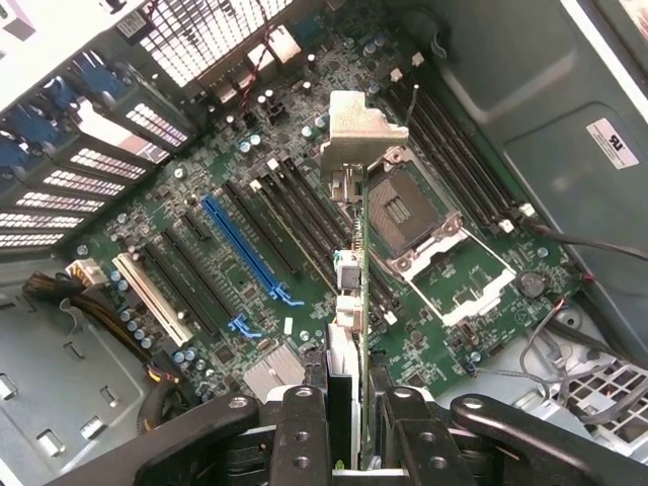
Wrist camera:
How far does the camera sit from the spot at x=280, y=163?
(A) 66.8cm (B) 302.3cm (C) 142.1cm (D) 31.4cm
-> (D)
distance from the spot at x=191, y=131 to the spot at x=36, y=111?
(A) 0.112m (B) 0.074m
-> (A)
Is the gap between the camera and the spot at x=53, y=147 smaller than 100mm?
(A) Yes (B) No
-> (B)
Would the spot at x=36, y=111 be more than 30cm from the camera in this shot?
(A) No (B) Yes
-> (A)
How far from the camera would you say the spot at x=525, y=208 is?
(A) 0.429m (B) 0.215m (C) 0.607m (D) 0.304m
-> (D)
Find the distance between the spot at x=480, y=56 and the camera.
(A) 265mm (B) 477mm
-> (A)
